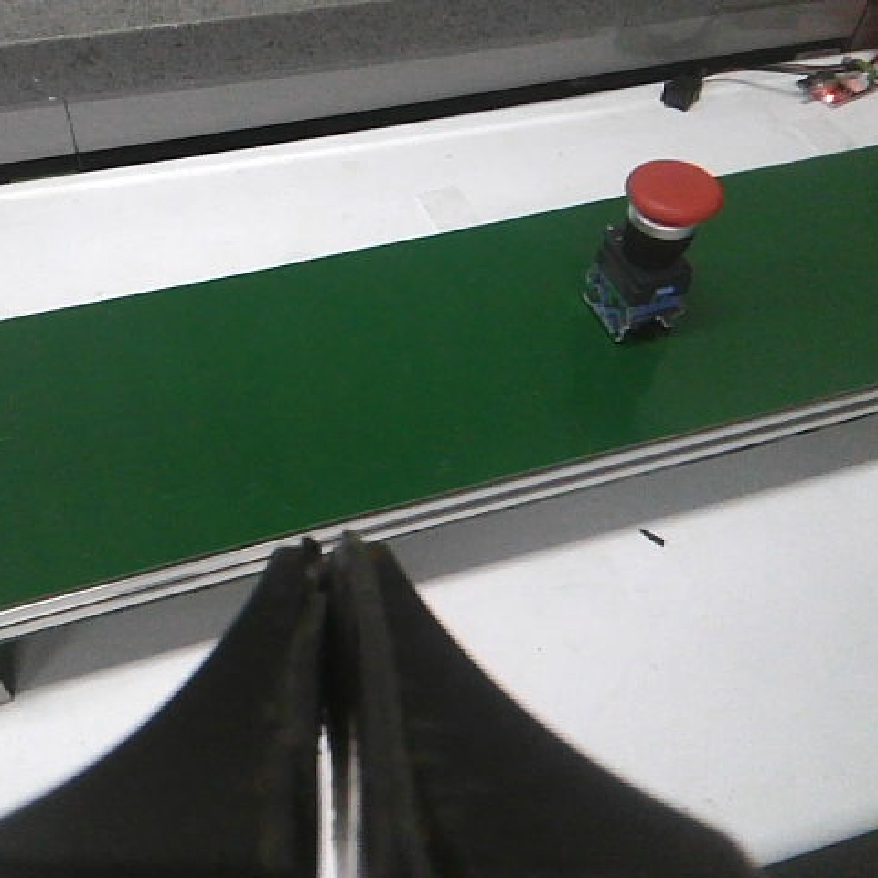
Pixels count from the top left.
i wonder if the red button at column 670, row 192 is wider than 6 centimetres No
